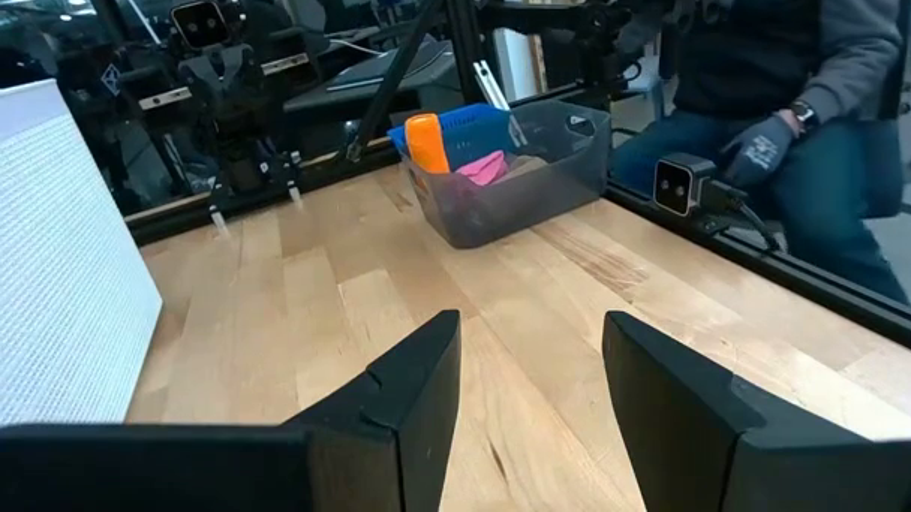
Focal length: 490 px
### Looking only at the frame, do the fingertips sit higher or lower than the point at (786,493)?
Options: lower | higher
higher

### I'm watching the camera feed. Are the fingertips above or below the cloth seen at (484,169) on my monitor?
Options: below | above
below

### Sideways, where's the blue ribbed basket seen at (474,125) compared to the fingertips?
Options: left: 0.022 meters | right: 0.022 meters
left: 0.022 meters

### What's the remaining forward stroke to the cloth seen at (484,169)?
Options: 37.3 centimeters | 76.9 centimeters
37.3 centimeters

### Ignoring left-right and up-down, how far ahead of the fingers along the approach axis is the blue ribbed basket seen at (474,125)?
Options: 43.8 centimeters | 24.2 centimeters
43.8 centimeters

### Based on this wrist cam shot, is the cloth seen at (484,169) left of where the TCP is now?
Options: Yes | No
Yes

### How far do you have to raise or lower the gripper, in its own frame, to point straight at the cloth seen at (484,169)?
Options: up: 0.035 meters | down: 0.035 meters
down: 0.035 meters

